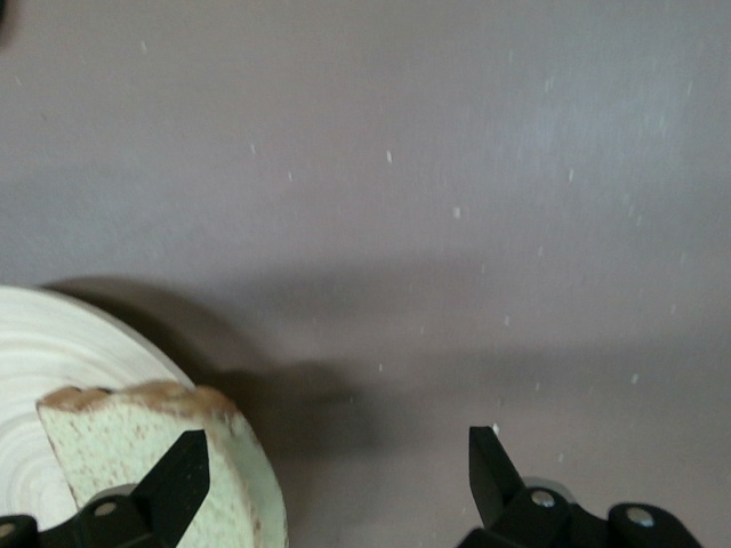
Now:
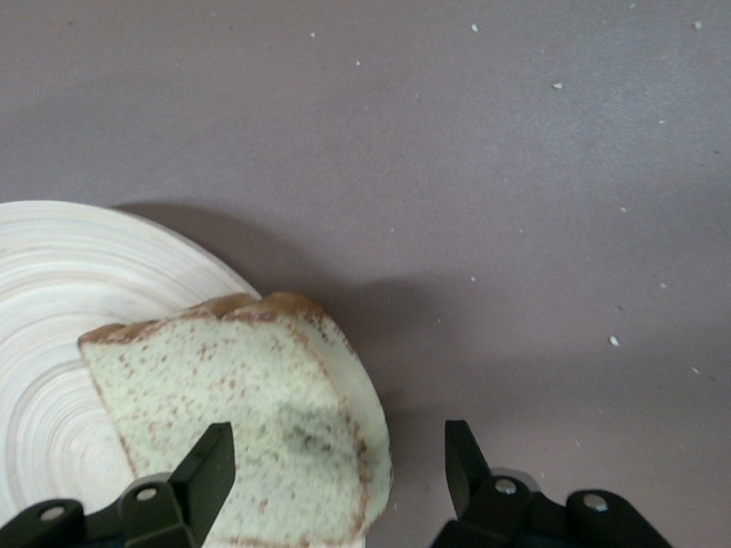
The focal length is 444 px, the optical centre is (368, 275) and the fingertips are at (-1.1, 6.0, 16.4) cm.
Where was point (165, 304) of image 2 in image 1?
[113, 376]
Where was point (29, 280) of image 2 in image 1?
out of view
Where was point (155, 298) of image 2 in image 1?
[106, 370]
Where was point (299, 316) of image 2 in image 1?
[213, 414]
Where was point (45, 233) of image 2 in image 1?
[9, 311]
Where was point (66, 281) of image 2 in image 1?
[30, 349]
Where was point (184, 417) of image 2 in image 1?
[122, 479]
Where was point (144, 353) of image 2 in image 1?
[90, 423]
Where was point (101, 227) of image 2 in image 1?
[56, 311]
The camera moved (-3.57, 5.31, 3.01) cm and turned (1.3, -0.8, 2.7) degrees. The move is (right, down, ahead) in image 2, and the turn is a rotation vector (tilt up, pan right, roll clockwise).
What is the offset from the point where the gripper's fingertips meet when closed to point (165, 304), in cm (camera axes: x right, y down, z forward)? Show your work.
Same point in image 1: (113, 376)
Lens distortion: small
Corrected for the turn = (113, 376) rotated by (-1.3, 0.8, -2.7) degrees = (125, 398)
Shift in y = 398 - 304 = 94 px
Pixels from centre = 398 - 275 = 123 px
Depth = (focal length * move down - pixels from centre * move ahead) / shift = (444 * 5.31 - 123 * 3.01) / 94 = (2357.64 - 370.23) / 94 = 1987.41 / 94 = 21.1 cm
Right of the camera = (x - centre x) * depth / focal length = (165 - 368) * 21.1 / 444 = -9.6 cm
Down from the camera = (y - centre y) * depth / focal length = (304 - 275) * 21.1 / 444 = 1.4 cm
From the fingertips = (right, down, depth) - fingertips = (-9.6, 1.4, 21.1) - (-1.1, 6.0, 16.4) = (-8.5, -4.6, 4.7) cm
Is that point where the fingertips would close? no
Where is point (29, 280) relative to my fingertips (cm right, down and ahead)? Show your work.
Same point in image 1: out of view, so can't triangulate
Estimated depth ~ 22.3 cm
Right of the camera ~ -17.3 cm
Down from the camera ~ 0.2 cm
From the fingertips = (right, down, depth) - fingertips = (-17.3, 0.2, 22.3) - (-1.1, 6.0, 16.4) = (-16.2, -5.8, 5.9) cm
Is that point where the fingertips would close? no
